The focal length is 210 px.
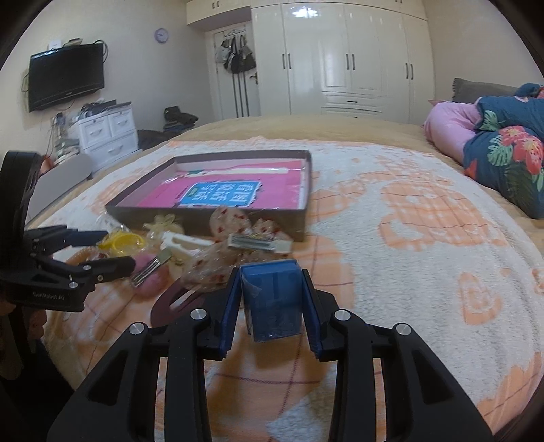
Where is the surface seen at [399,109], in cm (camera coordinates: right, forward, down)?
(165.0, 198.3, -144.8)

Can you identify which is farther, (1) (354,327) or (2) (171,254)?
(2) (171,254)

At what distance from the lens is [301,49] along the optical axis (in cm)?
189.9

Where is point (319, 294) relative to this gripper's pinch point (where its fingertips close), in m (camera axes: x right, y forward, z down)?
(0.021, -0.043, -0.005)

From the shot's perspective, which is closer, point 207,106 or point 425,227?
point 425,227

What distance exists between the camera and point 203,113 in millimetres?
2848

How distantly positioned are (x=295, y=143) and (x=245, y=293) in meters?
0.522

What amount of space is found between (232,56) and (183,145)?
285.1 centimetres

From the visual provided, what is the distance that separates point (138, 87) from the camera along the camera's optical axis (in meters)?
1.553

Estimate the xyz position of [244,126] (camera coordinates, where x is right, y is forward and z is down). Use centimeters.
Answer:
(-13.6, 103.6, -52.2)

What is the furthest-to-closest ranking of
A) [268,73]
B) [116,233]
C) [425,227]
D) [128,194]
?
[268,73]
[128,194]
[425,227]
[116,233]

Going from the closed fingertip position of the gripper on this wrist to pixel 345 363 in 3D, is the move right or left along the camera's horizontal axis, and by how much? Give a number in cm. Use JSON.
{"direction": "right", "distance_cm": 2.1}

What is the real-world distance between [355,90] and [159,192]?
2640 millimetres

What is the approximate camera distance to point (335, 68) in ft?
6.405

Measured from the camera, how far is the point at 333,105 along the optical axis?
223.7 centimetres

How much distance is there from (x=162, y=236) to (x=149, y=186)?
0.687 feet

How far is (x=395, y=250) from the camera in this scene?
0.181m

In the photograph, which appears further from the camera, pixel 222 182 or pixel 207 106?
pixel 207 106

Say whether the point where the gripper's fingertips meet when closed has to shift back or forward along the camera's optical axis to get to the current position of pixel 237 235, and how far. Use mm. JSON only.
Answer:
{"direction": "forward", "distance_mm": 25}

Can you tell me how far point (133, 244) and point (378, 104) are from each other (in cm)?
283.2

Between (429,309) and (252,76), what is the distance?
3.438 meters

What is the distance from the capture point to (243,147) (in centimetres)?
57.2

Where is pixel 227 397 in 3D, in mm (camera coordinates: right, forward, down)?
(-25, 88, 101)

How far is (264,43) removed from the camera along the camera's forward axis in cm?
194.0

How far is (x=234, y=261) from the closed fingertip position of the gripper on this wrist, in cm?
3.4

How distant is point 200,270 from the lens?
0.141 meters

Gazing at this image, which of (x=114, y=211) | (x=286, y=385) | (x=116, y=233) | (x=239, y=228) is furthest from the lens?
(x=114, y=211)
